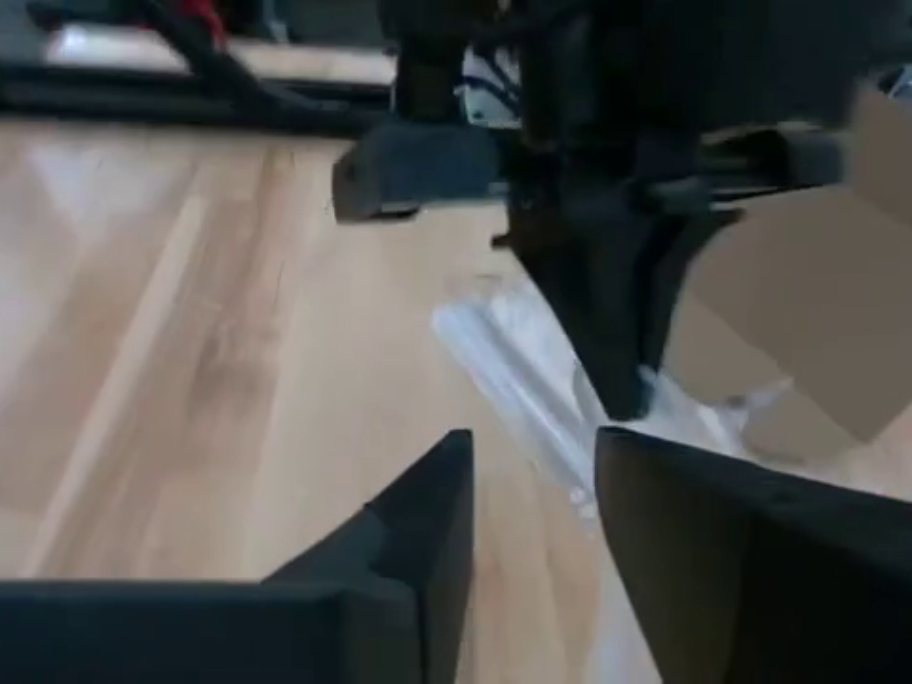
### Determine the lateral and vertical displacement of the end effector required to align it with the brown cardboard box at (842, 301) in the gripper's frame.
right by 18.7 centimeters, down by 3.8 centimeters

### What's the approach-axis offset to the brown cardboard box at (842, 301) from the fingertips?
22.3 centimeters

